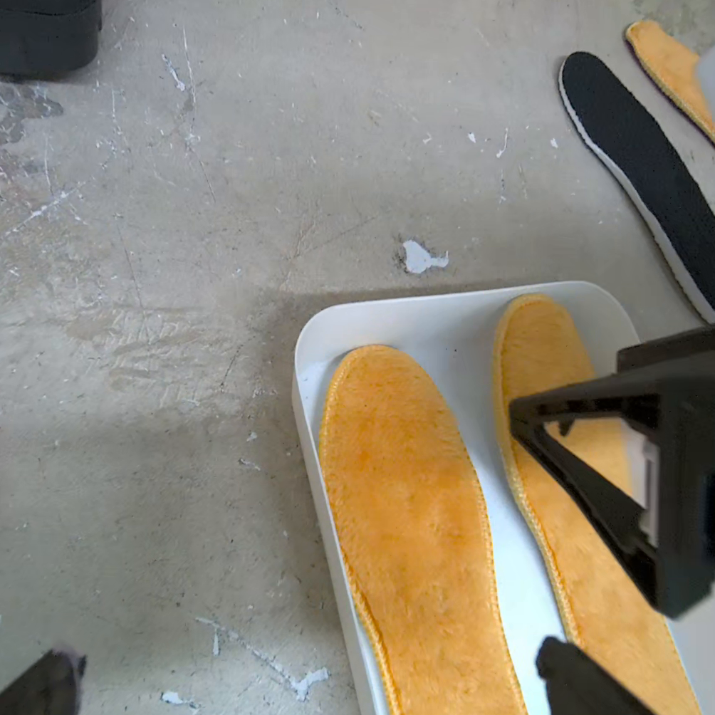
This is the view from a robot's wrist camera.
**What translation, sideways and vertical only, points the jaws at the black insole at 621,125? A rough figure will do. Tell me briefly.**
Move 23 centimetres to the right and 10 centimetres up.

